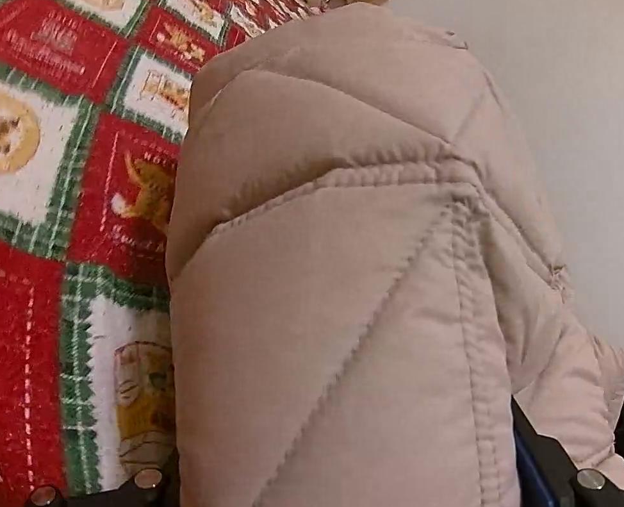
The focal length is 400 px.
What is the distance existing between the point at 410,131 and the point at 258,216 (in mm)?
41

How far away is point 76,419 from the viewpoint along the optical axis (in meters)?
0.10

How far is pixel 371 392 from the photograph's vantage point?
68mm

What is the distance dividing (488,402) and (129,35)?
0.31m

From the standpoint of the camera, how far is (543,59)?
5.059 feet

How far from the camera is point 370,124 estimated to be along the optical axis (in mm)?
92

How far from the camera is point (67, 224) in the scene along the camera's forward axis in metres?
0.14

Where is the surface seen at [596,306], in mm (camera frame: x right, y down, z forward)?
(993, 165, 1139)

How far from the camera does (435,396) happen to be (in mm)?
69

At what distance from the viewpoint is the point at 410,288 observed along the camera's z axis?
0.08 metres

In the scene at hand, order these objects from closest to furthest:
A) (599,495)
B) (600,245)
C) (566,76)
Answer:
1. (599,495)
2. (600,245)
3. (566,76)

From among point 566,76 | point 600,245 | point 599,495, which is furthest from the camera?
point 566,76

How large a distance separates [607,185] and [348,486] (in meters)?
1.64

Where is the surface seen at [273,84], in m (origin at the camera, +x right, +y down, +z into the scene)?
(-0.012, -0.046, 0.103)

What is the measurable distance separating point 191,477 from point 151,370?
0.07 meters

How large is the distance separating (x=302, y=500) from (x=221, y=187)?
0.07 metres

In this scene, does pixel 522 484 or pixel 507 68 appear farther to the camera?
pixel 507 68

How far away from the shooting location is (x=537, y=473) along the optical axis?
66 mm

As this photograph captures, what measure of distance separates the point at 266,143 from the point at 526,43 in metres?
2.14

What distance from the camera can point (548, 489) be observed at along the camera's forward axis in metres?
0.06

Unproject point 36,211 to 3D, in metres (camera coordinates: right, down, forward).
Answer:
(-0.108, -0.020, 0.129)
